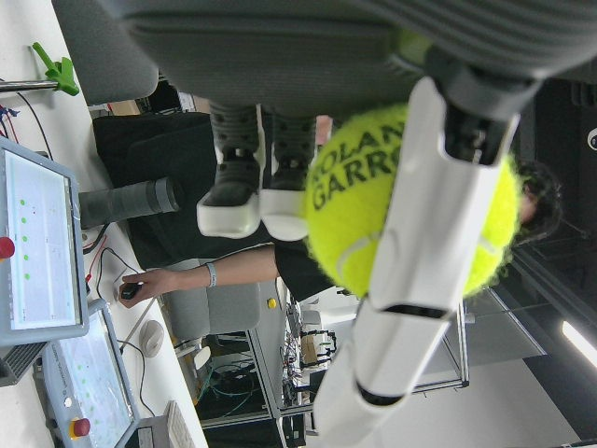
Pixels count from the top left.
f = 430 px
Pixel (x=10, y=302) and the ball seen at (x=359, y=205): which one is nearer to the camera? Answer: the ball seen at (x=359, y=205)
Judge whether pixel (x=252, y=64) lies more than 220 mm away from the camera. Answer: no
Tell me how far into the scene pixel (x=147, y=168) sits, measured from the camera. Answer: 1124 mm
